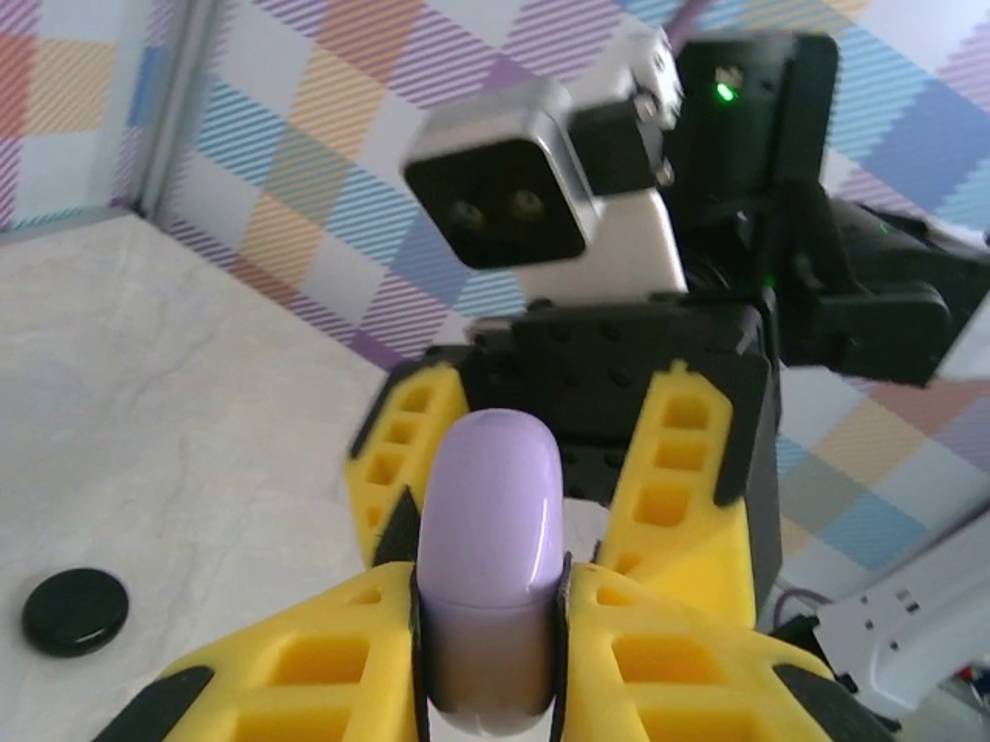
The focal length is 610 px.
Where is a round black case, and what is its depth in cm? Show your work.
Position in the image: (76, 608)
Edge pixels: (61, 572), (88, 652)
Apparent size = √((88 − 61)² + (652 − 572)²) = 84 px
Actual size ≈ 4.7 cm
Distance = focal length × actual size ÷ apparent size = 610 × 4.7 ÷ 84 = 34.1 cm
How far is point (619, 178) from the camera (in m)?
0.151
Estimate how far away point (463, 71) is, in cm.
61.8
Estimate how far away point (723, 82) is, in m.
0.195
